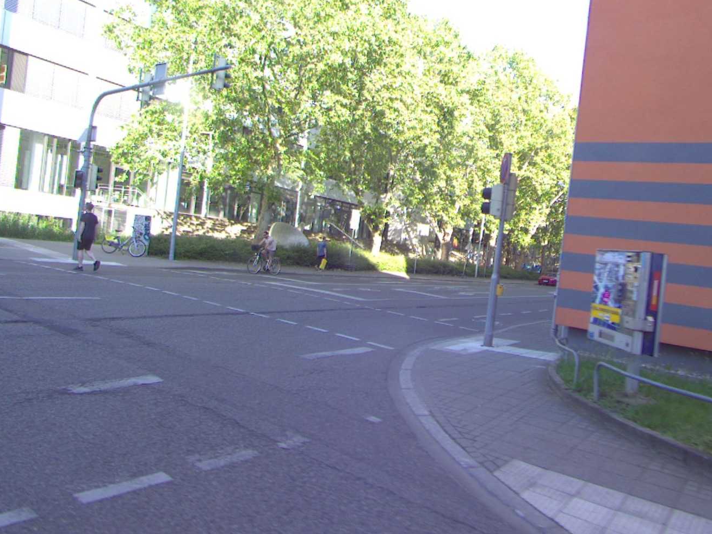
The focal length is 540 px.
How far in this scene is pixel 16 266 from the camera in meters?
15.5

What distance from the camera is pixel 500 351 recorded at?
31.2 ft

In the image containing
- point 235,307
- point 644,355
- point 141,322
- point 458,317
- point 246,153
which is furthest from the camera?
point 246,153

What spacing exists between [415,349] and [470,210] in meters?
40.4

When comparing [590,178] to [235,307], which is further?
[235,307]

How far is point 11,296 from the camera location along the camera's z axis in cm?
972

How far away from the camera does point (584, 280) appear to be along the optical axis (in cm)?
803

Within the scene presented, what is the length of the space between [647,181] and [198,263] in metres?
19.7

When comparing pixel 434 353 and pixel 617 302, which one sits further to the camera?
pixel 434 353

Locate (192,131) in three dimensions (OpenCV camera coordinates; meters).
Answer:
(-7.68, -6.21, 26.61)

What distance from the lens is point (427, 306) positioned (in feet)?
55.3

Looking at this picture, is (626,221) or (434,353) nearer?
(626,221)

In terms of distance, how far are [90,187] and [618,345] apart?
18.2 metres

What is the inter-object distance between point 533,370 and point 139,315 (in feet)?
20.9

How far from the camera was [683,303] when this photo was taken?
7.21 m

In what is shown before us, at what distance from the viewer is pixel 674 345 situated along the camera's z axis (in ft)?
23.8

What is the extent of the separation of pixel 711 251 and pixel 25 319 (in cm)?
951

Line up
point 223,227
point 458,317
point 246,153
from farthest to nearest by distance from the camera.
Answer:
point 223,227 → point 246,153 → point 458,317

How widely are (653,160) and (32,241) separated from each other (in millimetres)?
23965

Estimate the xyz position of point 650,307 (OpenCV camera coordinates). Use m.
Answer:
(2.91, 0.39, 5.00)

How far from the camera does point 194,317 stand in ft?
31.6

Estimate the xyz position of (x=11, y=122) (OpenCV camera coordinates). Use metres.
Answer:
(-17.51, -7.20, 29.79)

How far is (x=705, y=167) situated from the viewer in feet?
23.2
